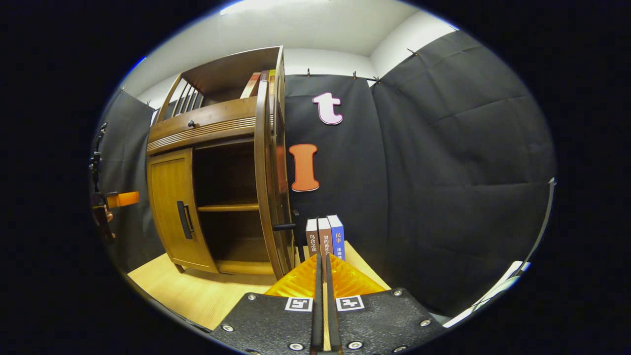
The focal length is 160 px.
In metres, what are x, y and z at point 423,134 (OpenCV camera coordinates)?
(0.623, -0.309, 0.740)

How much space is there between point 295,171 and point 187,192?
68.2 cm

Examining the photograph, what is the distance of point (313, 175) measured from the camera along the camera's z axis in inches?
40.37

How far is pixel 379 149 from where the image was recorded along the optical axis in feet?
3.570

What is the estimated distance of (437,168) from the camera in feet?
2.200

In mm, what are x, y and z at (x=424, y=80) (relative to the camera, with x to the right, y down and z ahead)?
(664, -708, 611)

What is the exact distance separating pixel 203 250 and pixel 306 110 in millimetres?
1128

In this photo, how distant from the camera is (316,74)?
1204mm

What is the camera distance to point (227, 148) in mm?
521

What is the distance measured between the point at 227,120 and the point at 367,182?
3.087 ft

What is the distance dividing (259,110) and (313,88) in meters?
1.192

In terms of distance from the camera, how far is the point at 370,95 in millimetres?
1122

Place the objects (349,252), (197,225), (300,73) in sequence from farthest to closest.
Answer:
(300,73) > (349,252) > (197,225)

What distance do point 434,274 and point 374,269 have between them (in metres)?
0.574

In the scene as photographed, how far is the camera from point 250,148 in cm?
59.9

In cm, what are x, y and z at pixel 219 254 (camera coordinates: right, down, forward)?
(-48.1, 40.4, 59.1)

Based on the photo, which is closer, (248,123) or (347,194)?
(248,123)

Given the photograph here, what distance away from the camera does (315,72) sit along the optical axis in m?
1.239

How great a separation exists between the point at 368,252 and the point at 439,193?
0.722m

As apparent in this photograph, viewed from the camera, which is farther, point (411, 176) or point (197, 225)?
point (411, 176)

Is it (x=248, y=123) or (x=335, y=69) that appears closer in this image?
(x=248, y=123)

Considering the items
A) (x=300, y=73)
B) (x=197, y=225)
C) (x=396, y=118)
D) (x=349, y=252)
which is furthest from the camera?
(x=300, y=73)

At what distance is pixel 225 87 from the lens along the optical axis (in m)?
0.789
